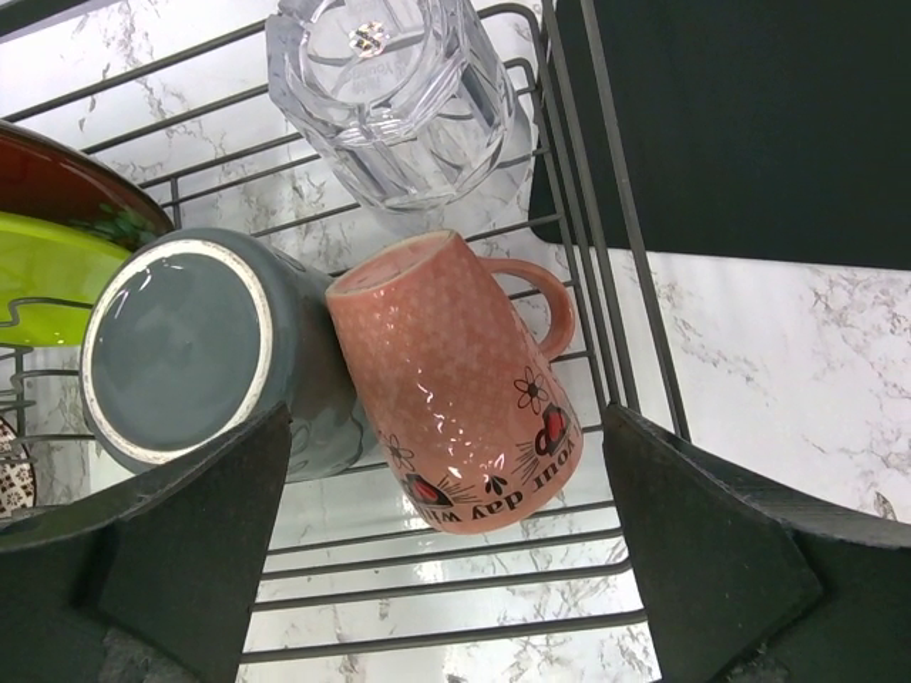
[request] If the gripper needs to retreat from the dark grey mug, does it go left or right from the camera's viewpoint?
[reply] Right
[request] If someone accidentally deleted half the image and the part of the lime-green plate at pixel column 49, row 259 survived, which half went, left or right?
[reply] Right
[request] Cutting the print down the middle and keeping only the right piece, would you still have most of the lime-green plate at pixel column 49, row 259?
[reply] No
